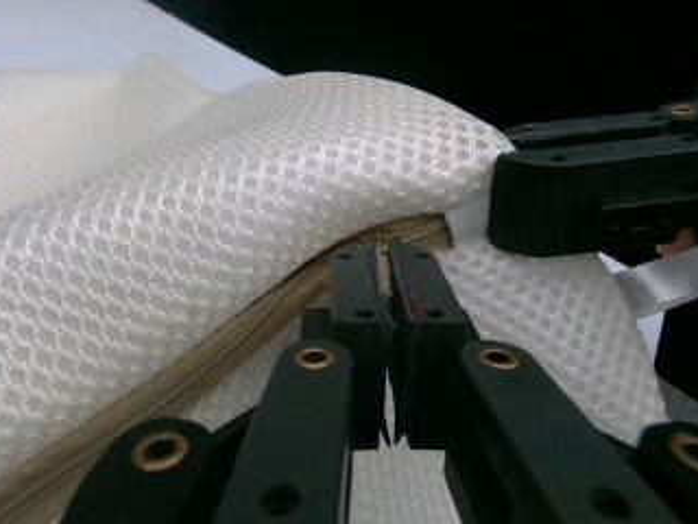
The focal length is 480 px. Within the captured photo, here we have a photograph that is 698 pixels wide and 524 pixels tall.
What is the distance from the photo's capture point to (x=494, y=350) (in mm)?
71

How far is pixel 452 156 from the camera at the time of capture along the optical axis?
0.388 ft

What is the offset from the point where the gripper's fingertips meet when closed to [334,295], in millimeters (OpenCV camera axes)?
(-8, -2, -32)

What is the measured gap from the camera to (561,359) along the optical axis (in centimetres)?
11.5

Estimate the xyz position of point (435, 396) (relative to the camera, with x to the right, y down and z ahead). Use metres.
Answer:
(0.014, 0.021, 0.076)

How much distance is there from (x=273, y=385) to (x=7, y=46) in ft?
1.174

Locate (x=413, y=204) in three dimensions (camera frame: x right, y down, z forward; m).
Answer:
(0.015, -0.013, 0.109)

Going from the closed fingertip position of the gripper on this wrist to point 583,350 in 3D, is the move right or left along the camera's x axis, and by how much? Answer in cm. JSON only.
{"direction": "right", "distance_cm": 5.3}

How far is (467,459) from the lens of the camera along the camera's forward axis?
0.069 meters

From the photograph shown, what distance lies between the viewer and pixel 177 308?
94mm

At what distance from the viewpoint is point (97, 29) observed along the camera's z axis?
1.173 ft

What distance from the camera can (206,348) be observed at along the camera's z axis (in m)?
0.097

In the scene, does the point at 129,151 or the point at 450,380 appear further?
the point at 129,151

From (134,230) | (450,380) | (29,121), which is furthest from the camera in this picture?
(29,121)

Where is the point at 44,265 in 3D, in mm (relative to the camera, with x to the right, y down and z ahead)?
(-60, 1, 91)

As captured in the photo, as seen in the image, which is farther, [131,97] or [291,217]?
[131,97]

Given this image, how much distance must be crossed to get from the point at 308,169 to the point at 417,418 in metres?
0.064

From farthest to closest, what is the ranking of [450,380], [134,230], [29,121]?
1. [29,121]
2. [134,230]
3. [450,380]

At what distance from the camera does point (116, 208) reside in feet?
0.315

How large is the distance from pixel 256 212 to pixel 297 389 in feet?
0.152

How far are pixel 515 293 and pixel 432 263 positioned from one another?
27 millimetres

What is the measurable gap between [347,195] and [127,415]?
67 mm

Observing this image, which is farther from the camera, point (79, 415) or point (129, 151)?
point (129, 151)

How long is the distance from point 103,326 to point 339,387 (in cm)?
5.5

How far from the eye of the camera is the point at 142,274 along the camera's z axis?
93 millimetres

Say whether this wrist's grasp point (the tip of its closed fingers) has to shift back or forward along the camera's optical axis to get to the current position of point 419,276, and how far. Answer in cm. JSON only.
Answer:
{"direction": "back", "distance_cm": 2.6}

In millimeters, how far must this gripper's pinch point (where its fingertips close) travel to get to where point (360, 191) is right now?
25
